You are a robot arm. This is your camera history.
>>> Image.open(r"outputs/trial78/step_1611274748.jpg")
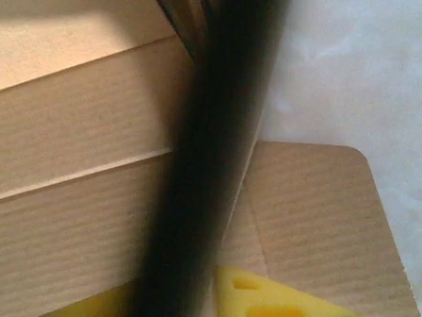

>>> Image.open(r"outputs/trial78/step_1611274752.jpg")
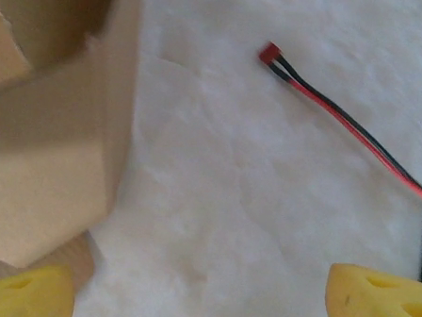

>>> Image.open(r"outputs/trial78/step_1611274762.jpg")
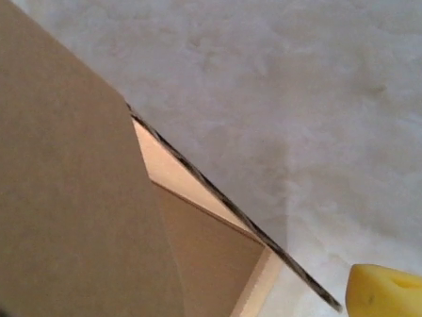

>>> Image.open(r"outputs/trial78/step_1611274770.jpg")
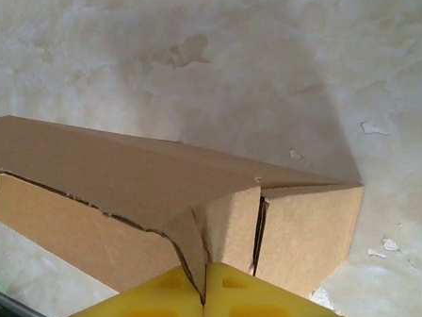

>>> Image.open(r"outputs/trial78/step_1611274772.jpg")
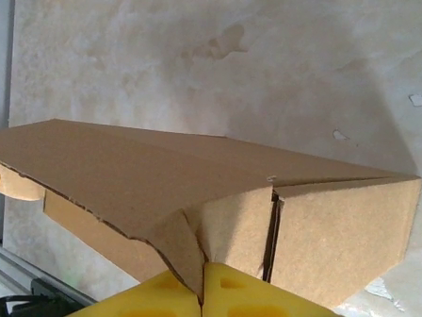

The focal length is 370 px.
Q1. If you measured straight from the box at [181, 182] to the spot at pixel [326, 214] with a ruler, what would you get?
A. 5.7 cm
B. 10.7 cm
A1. A

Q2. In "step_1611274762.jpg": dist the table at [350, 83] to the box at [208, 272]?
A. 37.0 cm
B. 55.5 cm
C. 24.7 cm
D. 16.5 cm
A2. D

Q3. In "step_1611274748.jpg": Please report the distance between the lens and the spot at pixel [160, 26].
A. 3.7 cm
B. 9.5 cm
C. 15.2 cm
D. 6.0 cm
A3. C

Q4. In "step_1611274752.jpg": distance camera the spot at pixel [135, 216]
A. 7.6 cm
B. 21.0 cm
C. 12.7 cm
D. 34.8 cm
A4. B

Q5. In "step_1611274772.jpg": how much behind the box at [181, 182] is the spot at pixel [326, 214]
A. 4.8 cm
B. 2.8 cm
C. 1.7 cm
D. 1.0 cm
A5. B

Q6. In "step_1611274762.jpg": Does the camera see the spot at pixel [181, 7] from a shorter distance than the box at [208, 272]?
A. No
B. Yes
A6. A

